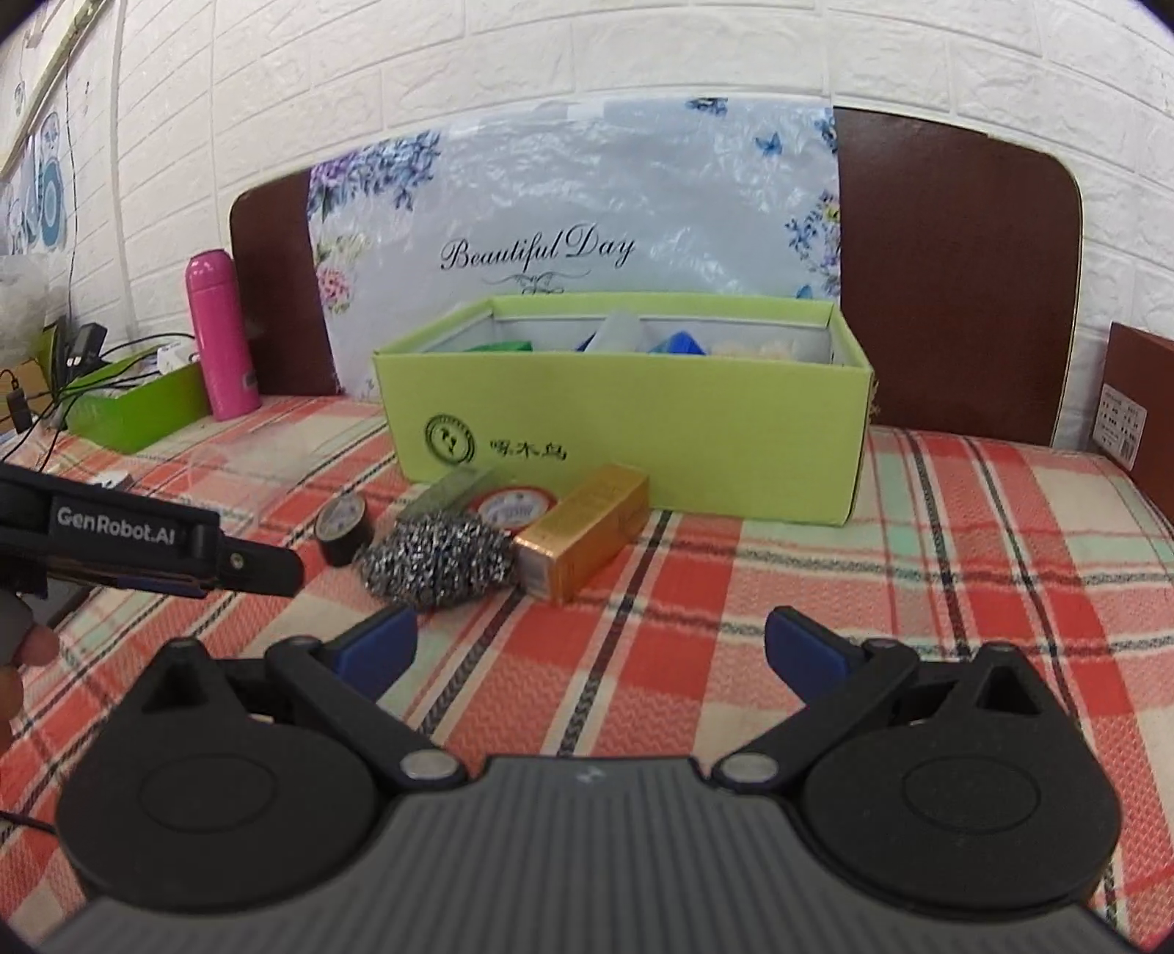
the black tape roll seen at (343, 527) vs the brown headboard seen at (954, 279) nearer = black tape roll
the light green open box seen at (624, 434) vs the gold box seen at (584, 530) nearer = gold box
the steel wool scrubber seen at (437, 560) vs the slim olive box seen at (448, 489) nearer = steel wool scrubber
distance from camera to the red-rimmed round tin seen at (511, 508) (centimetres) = 27.8
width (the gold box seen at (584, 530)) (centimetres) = 3.8
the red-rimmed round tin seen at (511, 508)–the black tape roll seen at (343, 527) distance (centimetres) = 9.3
